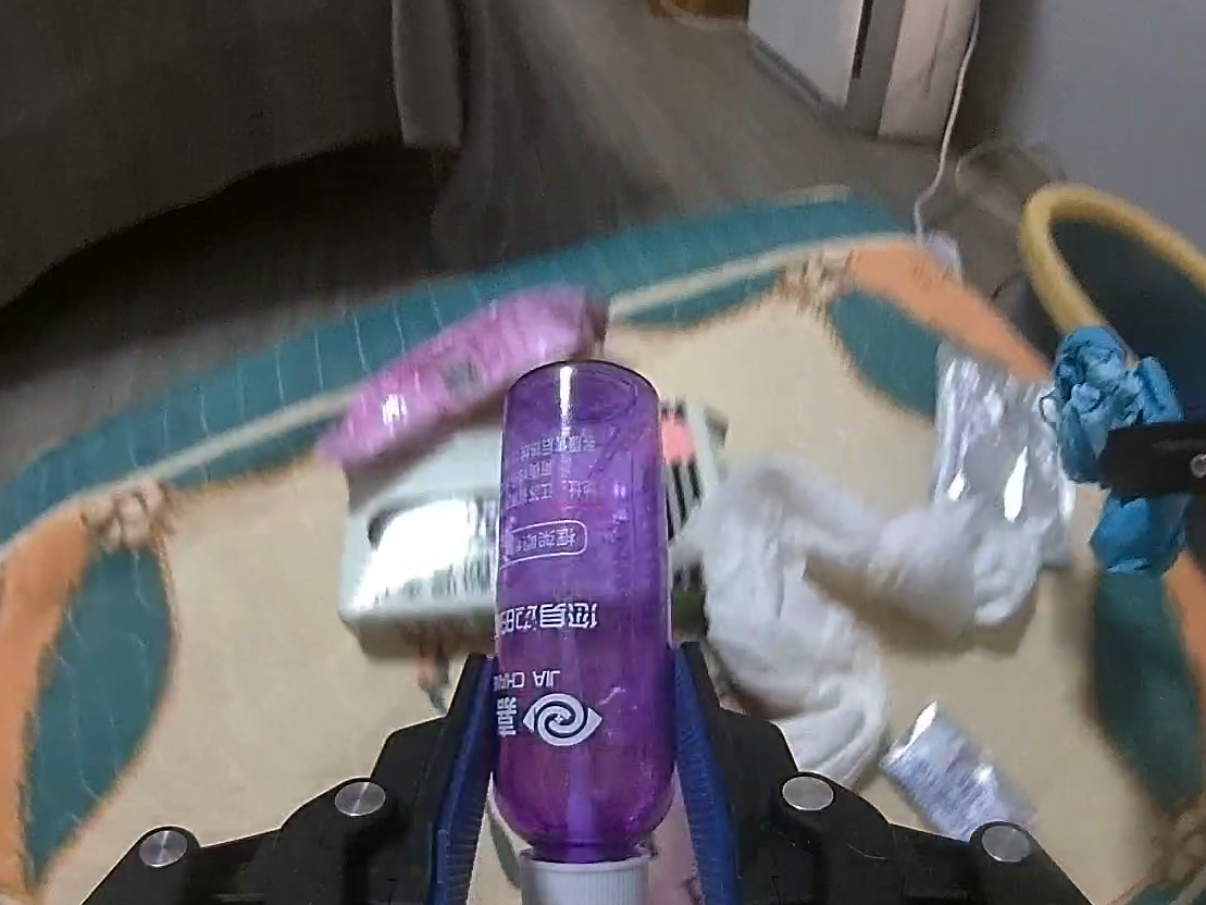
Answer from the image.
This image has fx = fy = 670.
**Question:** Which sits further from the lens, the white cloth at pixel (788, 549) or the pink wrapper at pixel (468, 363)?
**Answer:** pink wrapper

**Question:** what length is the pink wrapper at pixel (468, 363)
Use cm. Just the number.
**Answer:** 11.3

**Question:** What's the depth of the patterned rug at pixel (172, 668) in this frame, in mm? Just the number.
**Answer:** 204

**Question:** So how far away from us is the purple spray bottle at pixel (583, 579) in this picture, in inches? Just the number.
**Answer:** 4.3

